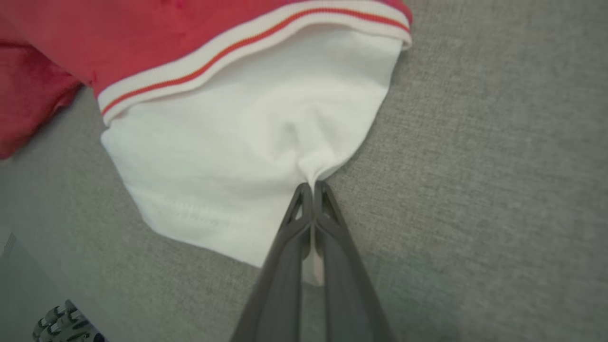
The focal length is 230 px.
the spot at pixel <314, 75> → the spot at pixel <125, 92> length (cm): 10.0
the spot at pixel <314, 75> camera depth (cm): 10.5
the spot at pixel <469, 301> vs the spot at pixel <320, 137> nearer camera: spot at pixel <469, 301>
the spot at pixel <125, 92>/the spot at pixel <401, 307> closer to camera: spot at pixel <401, 307>
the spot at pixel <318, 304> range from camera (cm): 9.0
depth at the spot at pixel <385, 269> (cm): 8.4
